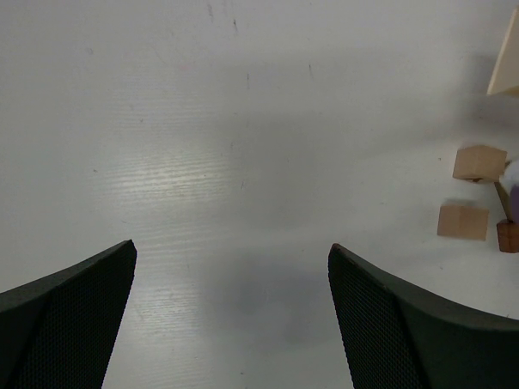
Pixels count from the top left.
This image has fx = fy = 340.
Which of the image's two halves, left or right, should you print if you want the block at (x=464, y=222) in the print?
right
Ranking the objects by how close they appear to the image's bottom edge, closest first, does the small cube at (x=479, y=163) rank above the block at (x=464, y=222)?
no
